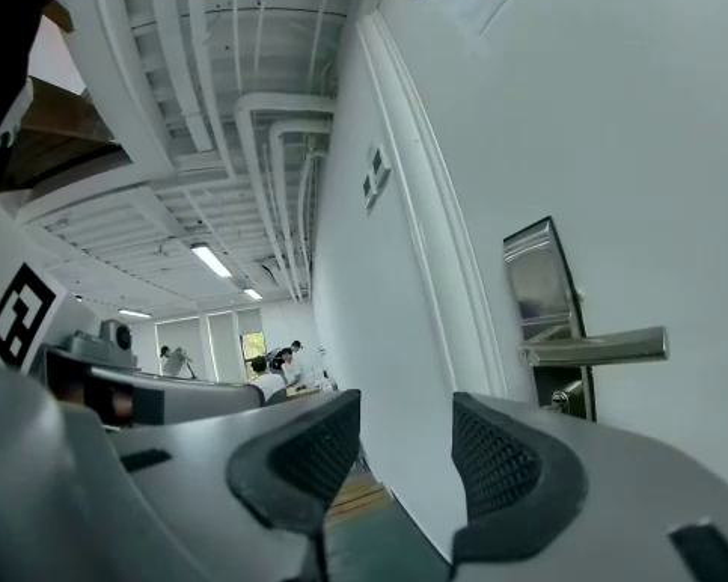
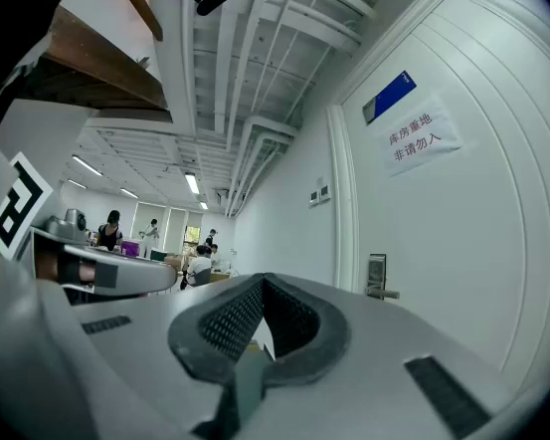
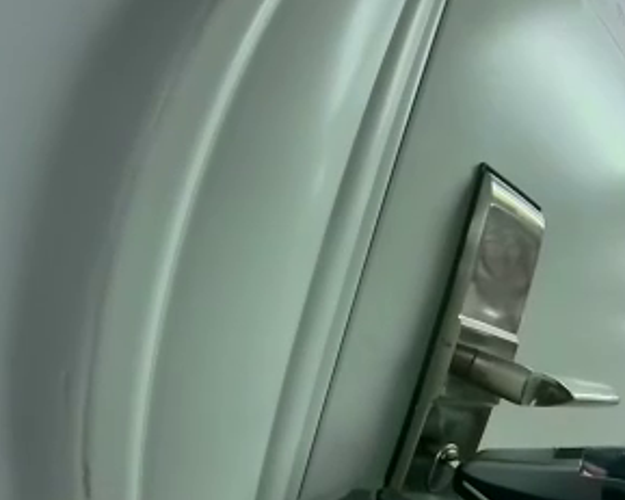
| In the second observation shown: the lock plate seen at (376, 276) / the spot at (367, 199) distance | 1.0 feet |
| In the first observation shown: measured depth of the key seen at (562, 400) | 0.6 feet |
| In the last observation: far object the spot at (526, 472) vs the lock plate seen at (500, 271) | the lock plate seen at (500, 271) |
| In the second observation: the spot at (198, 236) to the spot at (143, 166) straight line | 7.9 feet |
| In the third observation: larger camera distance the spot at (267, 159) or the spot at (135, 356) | the spot at (267, 159) |
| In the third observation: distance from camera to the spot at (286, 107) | 0.5 feet |
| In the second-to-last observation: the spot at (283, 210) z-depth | 4.8 feet |
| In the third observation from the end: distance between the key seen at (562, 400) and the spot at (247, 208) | 9.0 feet |
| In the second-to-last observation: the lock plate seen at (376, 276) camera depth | 1.6 feet |
